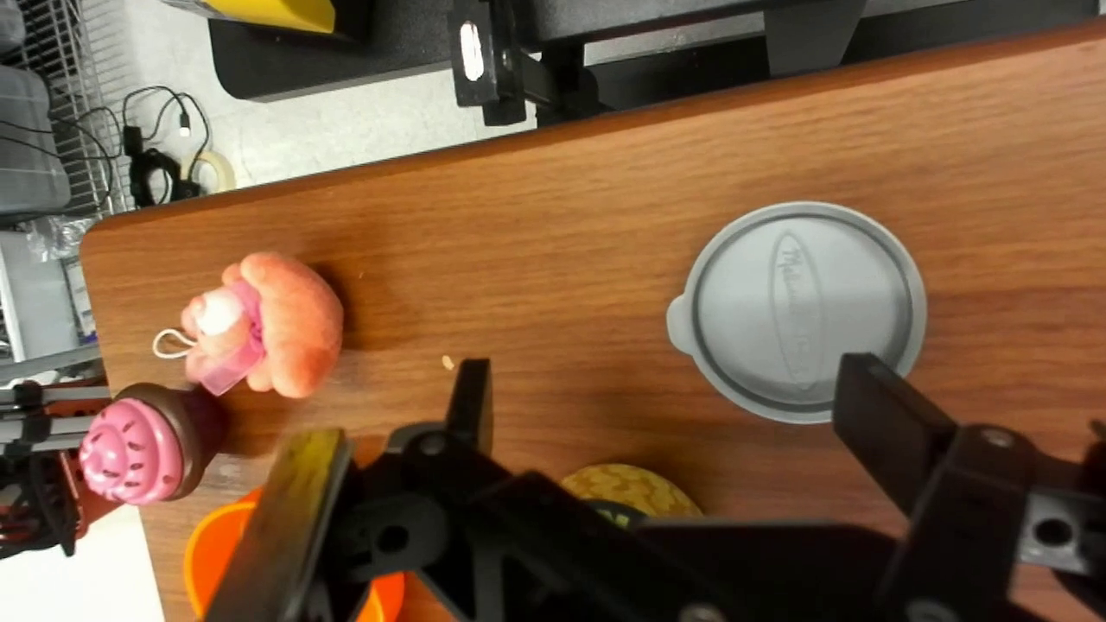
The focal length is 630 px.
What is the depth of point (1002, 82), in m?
0.16
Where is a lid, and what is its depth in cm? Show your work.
Location: (804, 292)
Endpoints: (720, 391), (887, 231)
Span in pixels = √((887 - 720)² + (391 - 231)²) = 231 px
Physical span ≈ 6.5 cm
Distance from the camera = focal length · physical span / span in pixels = 630 · 6.5 / 231 = 17.7 cm
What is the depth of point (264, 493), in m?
0.10
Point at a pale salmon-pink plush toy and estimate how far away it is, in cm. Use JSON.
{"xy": [263, 322], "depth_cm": 23.2}
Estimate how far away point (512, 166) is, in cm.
21.5
